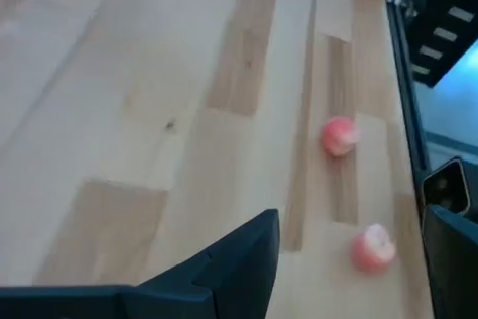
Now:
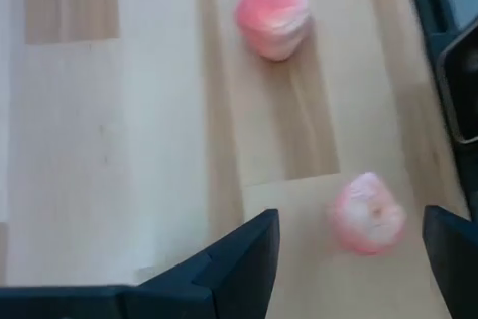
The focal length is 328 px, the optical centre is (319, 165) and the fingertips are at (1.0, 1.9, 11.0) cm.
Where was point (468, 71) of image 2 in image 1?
[437, 188]
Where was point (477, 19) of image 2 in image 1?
[444, 165]
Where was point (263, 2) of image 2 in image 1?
[341, 126]
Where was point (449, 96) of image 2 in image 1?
[424, 201]
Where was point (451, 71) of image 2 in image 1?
[427, 188]
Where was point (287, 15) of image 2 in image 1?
[350, 136]
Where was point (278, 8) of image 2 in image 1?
[347, 131]
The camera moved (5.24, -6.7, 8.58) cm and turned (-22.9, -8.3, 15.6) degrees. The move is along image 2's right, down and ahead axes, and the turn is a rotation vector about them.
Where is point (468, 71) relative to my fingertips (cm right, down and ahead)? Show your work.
In image 1: (437, 188)
Lens distortion: small
Without the rotation = (437, 188) rotated by (22.9, 8.3, -15.6) degrees = (489, 5)
Shift in y = 5 - 71 = -66 px
Pixels from centre = 5 - 165 = -160 px
Depth = (focal length · move down - pixels from centre · move ahead) / shift = (328 · (-6.7) - (-160) · 8.58) / (-66) = (-2197.6 - (-1372.8)) / (-66) = -824.8 / (-66) = 12.5 cm
Right of the camera = (x - centre x) · depth / focal length = (468 - 319) · 12.5 / 328 = 5.7 cm
Down from the camera = (y - centre y) · depth / focal length = (71 - 165) · 12.5 / 328 = -3.6 cm
Offset = (right, down, depth) - fingertips = (5.7, -3.6, 12.5) - (1.0, 1.9, 11.0) = (4.7, -5.5, 1.5) cm
If I closed now, would that point be between the fingertips? no
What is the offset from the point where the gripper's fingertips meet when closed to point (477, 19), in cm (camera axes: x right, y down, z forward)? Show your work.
In image 1: (444, 165)
Lens distortion: small
Without the rotation = (444, 165) rotated by (22.9, 8.3, -15.6) degrees = (495, -27)
Shift in y = -27 - 19 = -46 px
Pixels from centre = -27 - 165 = -192 px
Depth = (focal length · move down - pixels from centre · move ahead) / shift = (328 · (-6.7) - (-192) · 8.58) / (-46) = (-2197.6 - (-1647.36)) / (-46) = -550.24 / (-46) = 12.0 cm
Right of the camera = (x - centre x) · depth / focal length = (477 - 319) · 12.0 / 328 = 5.8 cm
Down from the camera = (y - centre y) · depth / focal length = (19 - 165) · 12.0 / 328 = -5.3 cm
Offset = (right, down, depth) - fingertips = (5.8, -5.3, 12.0) - (1.0, 1.9, 11.0) = (4.8, -7.2, 1.0) cm
If I closed now, would that point be between the fingertips? no
